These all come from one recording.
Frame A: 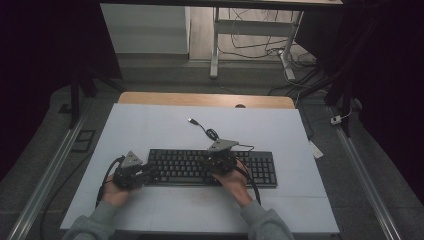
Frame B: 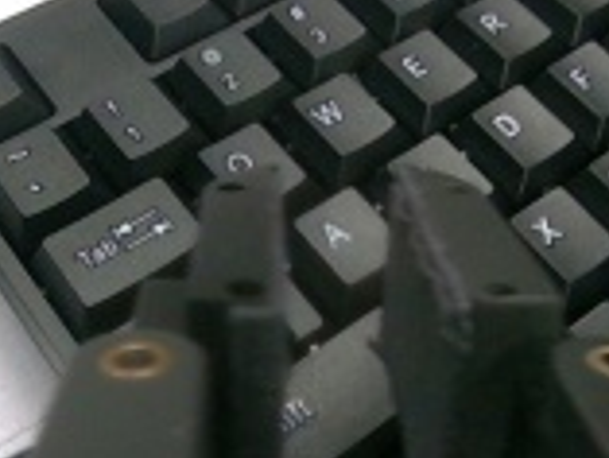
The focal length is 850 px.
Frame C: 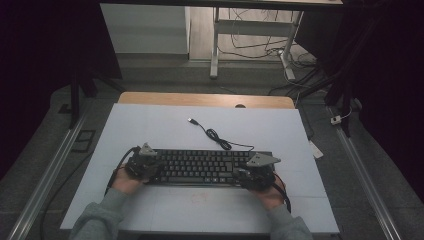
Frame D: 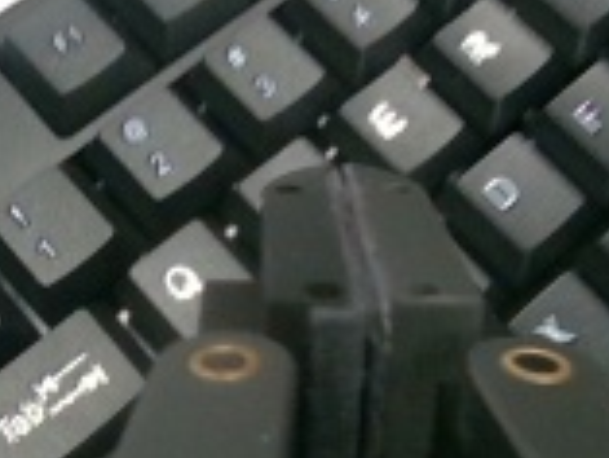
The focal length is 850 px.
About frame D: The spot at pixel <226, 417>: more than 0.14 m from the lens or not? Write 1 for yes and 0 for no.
0
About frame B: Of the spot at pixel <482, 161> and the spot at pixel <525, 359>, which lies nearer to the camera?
Depth-wise, of the spot at pixel <482, 161> and the spot at pixel <525, 359>, the nearer is the spot at pixel <525, 359>.
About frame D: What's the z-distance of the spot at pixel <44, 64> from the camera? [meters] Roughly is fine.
The distance from the camera to the spot at pixel <44, 64> is 0.12 m.
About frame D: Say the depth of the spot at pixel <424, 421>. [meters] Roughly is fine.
The depth of the spot at pixel <424, 421> is 0.08 m.
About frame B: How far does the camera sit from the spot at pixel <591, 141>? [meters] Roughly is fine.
The depth of the spot at pixel <591, 141> is 0.15 m.
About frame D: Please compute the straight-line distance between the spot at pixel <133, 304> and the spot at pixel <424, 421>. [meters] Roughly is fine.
In the real scene, the spot at pixel <133, 304> and the spot at pixel <424, 421> are separated by 0.05 m, point to point.
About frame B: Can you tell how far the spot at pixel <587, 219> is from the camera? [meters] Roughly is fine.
The scene depth at the spot at pixel <587, 219> is 0.14 m.
